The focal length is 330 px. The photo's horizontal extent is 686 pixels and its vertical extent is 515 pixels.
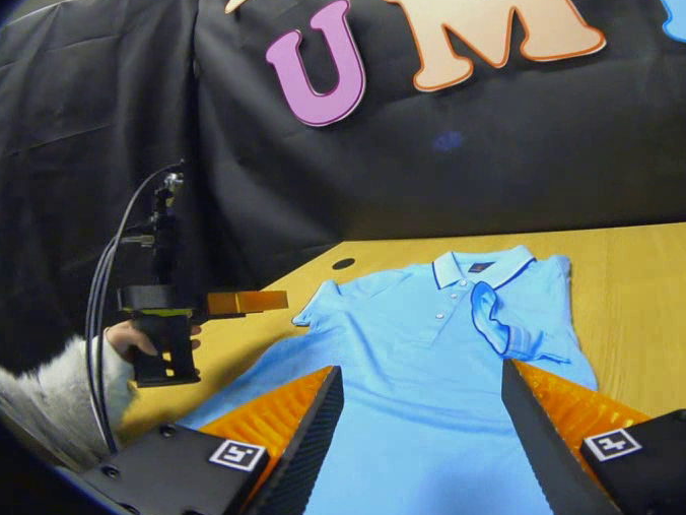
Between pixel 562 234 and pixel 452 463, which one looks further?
pixel 562 234

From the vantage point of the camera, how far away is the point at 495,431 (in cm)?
20.3

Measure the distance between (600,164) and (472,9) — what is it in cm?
38.7

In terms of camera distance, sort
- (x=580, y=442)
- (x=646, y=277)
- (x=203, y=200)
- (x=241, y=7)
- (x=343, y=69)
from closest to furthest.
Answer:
1. (x=580, y=442)
2. (x=646, y=277)
3. (x=343, y=69)
4. (x=241, y=7)
5. (x=203, y=200)

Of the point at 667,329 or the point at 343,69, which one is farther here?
the point at 343,69

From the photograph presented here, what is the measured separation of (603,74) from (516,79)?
0.503 feet

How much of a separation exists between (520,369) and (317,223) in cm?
77.3

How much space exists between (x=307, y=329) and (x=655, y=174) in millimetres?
630

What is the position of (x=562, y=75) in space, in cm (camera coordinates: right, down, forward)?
(33.1, -32.7, 34.9)

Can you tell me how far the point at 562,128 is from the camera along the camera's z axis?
397 mm

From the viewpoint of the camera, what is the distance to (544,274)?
0.369 m

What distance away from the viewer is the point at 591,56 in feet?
0.978

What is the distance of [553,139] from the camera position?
0.418 metres

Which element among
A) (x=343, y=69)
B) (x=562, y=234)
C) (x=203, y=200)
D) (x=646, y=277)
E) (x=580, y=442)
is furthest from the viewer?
(x=203, y=200)

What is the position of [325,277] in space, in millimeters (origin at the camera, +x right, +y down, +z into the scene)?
(-38, 48, 681)

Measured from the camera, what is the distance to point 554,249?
44.2 cm

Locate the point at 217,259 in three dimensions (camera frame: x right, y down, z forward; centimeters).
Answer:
(-41.1, 1.5, 100.6)

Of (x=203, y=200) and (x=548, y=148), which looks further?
(x=203, y=200)

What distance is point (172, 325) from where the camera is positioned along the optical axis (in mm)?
280

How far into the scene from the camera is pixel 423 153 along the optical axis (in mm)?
586

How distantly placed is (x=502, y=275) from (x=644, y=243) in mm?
239

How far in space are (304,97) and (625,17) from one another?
2.222 feet

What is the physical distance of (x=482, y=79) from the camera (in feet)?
1.443
